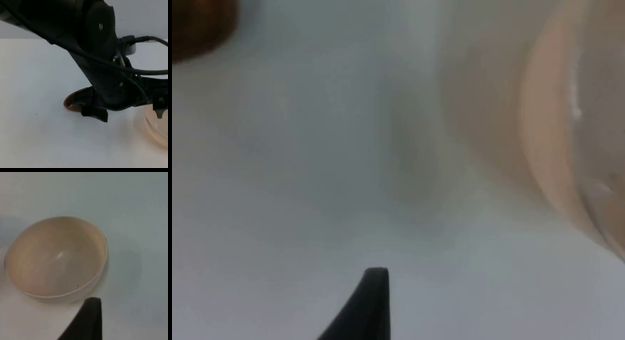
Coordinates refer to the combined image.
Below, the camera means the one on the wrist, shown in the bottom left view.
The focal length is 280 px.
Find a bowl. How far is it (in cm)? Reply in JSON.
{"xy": [56, 258], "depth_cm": 47.3}
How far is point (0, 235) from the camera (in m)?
0.518
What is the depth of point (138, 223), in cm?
52.4
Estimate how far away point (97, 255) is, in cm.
44.8
